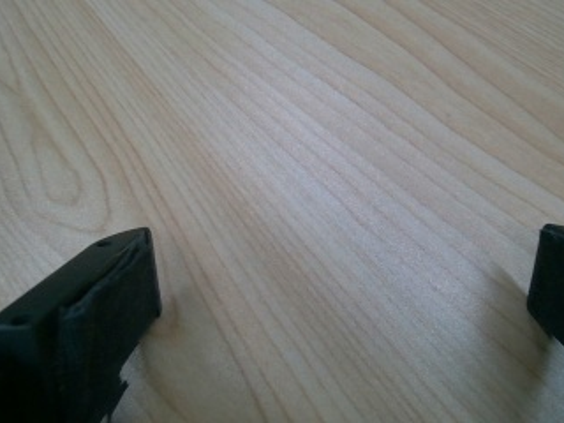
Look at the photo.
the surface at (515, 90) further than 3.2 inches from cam yes
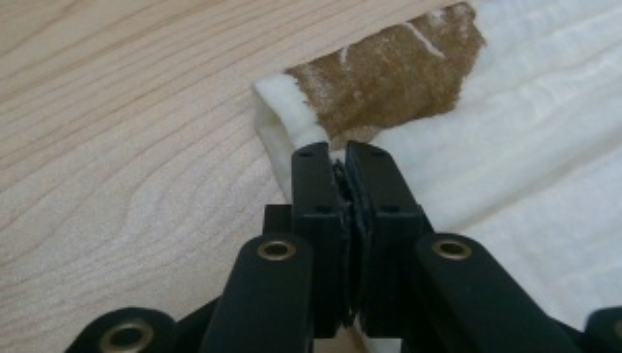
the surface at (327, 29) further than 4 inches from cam yes
